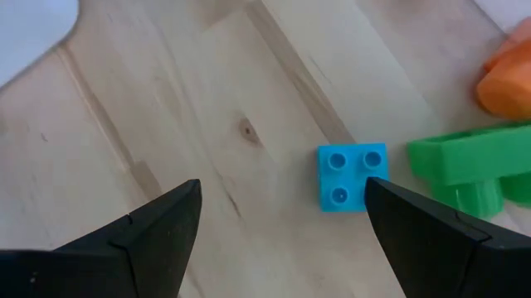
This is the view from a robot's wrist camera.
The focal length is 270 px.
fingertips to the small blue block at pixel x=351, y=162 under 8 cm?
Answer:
yep
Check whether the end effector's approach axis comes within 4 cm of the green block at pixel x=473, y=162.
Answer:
nope
